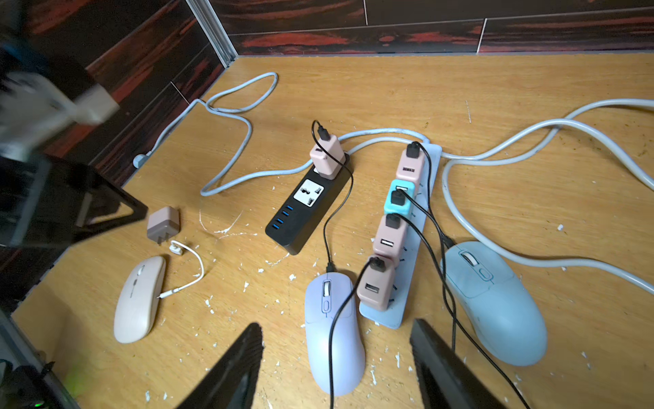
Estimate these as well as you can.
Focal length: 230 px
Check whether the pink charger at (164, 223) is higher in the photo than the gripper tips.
Yes.
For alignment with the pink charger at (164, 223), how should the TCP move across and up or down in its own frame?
Left: 280 mm, down: 107 mm.
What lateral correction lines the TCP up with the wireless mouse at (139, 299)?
Left: 273 mm.
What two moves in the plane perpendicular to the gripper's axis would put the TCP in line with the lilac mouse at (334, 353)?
Left: 2 mm, down: 133 mm.
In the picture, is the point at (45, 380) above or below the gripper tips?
Below.
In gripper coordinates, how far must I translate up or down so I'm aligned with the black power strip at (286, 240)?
Down: 87 mm.
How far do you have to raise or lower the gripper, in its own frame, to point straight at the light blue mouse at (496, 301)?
Down: 81 mm.
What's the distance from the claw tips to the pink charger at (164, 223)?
~394 mm.
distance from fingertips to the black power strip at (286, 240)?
~213 mm.
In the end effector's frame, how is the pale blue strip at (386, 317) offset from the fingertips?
Right: 50 mm, down: 113 mm, forward: 98 mm.
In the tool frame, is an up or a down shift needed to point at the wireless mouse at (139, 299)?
Down.
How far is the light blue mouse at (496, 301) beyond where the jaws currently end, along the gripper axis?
~89 mm.
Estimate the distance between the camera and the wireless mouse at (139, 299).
~318 mm.
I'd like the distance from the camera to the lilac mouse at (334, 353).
~221 mm.
